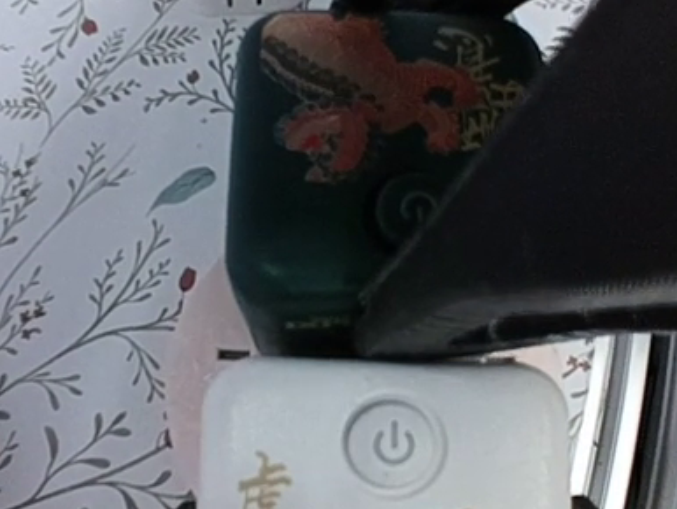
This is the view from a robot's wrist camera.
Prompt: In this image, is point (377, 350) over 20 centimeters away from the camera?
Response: nope

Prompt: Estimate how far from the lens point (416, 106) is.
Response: 9.1 centimeters

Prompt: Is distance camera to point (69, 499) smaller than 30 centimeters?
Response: yep

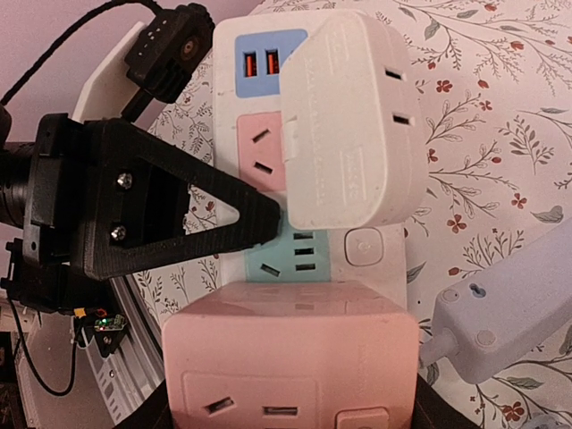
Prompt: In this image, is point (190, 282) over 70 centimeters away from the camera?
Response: nope

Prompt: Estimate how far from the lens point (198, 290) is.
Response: 29.9 centimeters

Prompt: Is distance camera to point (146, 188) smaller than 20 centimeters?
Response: yep

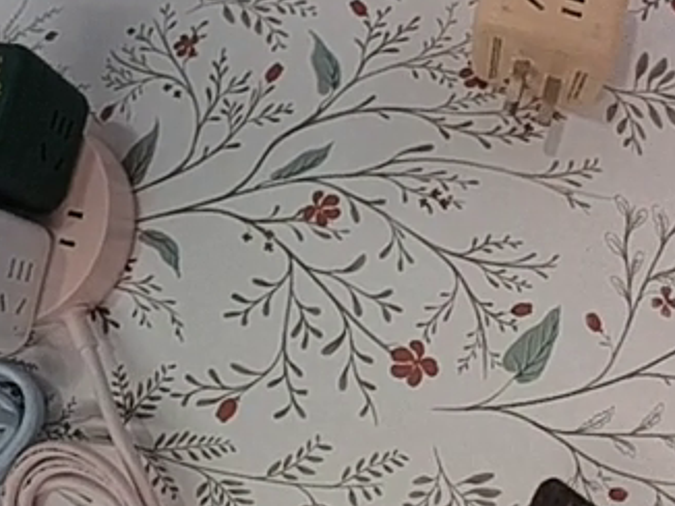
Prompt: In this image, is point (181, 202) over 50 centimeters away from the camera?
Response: nope

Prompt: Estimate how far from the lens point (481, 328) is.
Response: 28.5 centimeters

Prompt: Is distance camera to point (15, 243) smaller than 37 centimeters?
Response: yep

